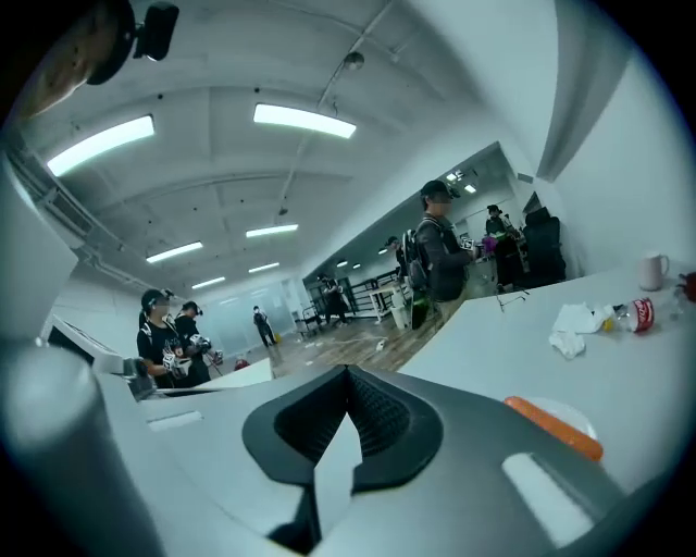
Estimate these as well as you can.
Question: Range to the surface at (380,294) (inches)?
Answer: 147.6

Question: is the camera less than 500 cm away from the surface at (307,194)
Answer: yes

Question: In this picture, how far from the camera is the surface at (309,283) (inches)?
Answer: 199.8

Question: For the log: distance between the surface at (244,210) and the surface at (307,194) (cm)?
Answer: 146.5

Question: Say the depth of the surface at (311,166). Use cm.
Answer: 264.5

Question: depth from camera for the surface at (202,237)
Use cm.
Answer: 323.7

